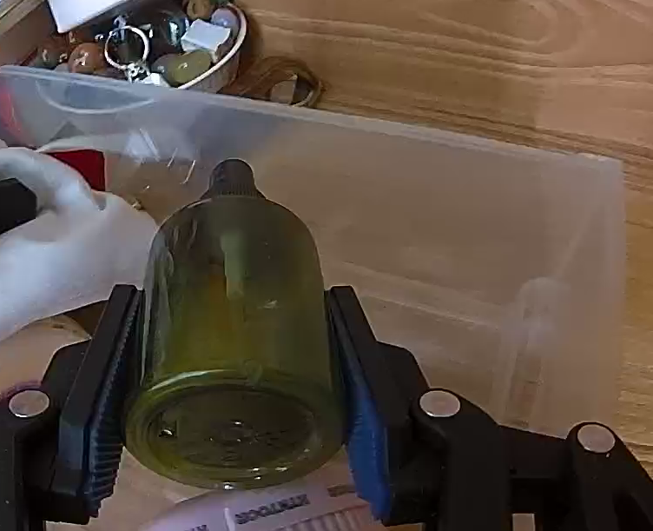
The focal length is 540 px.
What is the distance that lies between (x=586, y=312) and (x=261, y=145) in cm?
12.0

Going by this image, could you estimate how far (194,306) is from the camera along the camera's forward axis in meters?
0.095

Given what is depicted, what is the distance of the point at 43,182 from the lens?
144 millimetres

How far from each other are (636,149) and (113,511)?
29.0cm

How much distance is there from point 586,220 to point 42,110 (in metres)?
0.228

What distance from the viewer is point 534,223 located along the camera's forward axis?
16.8 centimetres

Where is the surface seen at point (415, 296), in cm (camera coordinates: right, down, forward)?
(3.5, 1.3, 20.9)

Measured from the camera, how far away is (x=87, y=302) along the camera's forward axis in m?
0.143

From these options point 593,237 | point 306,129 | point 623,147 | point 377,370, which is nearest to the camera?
point 377,370

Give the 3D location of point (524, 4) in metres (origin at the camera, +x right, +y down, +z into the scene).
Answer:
(0.097, -0.114, 0.216)

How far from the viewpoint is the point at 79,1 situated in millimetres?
205

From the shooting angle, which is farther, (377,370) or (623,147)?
(623,147)

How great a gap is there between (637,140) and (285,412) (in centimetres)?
24.8

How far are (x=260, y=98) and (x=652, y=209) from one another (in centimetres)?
21.2

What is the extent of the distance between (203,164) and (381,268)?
0.082 metres

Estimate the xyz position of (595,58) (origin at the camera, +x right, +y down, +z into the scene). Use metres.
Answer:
(0.134, -0.091, 0.223)

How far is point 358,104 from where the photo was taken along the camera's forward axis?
0.941ft

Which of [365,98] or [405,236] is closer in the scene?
[405,236]

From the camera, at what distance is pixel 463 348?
0.197 metres

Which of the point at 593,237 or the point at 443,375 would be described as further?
the point at 443,375

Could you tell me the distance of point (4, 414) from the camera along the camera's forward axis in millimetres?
70

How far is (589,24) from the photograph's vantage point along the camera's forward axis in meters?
0.211

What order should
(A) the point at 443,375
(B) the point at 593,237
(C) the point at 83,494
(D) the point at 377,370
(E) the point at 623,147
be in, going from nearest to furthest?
(C) the point at 83,494, (D) the point at 377,370, (B) the point at 593,237, (A) the point at 443,375, (E) the point at 623,147
